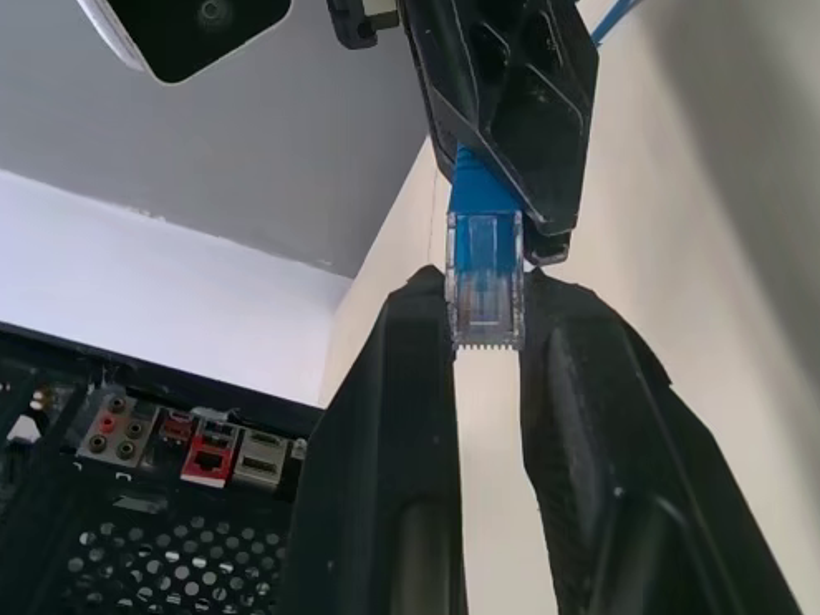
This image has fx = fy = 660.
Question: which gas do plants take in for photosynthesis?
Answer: Carbon dioxide

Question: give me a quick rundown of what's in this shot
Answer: Two dark gripper fingers reach up from the bottom of the frame, next to a clear connector with a blue body that is held in a black fixture. At the lower left is a black computer case with a row of ports and a perforated metal panel. The background is a pale surface with grey and white areas.

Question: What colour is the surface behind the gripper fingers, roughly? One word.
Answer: Beige

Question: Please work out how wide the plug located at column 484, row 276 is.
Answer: approx. 1.0 centimetres

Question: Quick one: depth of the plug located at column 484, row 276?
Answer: approx. 9.1 centimetres

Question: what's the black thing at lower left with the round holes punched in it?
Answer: It's part of a computer case, with a perforated vent panel.

